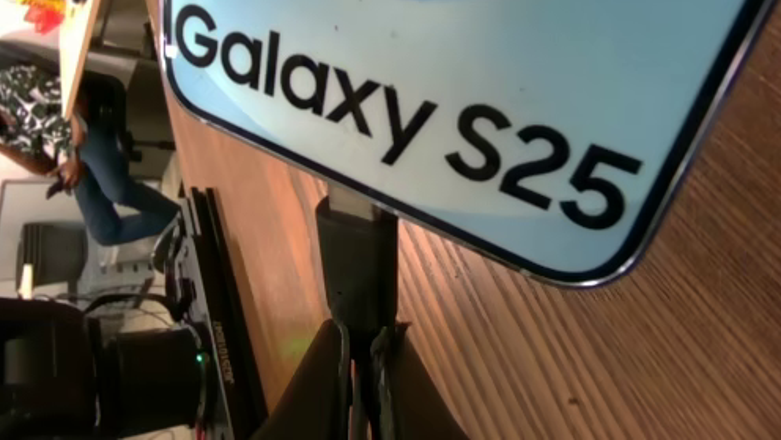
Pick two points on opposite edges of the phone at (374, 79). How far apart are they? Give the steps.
Physical size ≈ 7.0 cm
Edges: (167, 79), (732, 79)
Size in the image = 732 - 167 = 565 px
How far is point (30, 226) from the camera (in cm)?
265.0
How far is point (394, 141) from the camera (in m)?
0.061
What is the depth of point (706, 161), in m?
0.144
